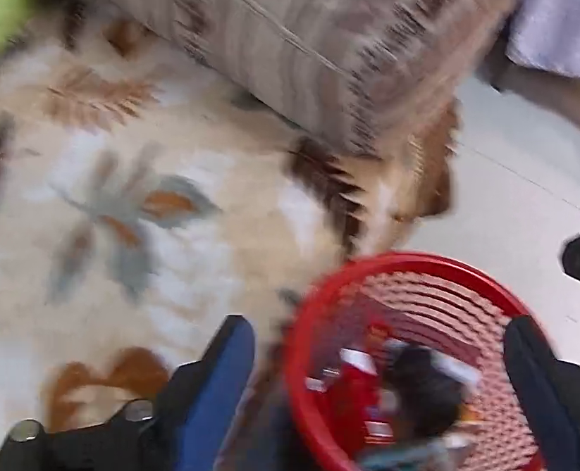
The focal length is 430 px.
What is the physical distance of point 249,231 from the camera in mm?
347

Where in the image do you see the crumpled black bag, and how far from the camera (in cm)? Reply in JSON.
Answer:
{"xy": [424, 398], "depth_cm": 30.4}

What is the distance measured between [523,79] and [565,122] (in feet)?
1.149

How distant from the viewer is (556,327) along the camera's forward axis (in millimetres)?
820

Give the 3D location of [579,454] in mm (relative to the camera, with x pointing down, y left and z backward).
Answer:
(43, -52, -61)

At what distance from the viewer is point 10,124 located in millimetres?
391

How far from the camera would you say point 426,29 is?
29.3cm

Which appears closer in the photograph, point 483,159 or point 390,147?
point 390,147

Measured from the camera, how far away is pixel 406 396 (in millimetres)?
317

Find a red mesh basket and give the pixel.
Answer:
(303,416)

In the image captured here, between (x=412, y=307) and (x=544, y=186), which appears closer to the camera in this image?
(x=412, y=307)

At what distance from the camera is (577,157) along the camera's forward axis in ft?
4.403

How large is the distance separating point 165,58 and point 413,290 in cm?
41.5

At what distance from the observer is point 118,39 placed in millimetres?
541

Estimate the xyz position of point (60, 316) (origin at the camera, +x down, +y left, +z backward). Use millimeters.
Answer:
(56, 161, -267)

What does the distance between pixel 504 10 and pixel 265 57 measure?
0.224m

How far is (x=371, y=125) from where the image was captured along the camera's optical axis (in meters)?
0.364

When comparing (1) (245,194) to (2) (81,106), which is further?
(2) (81,106)

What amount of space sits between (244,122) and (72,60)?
0.274m
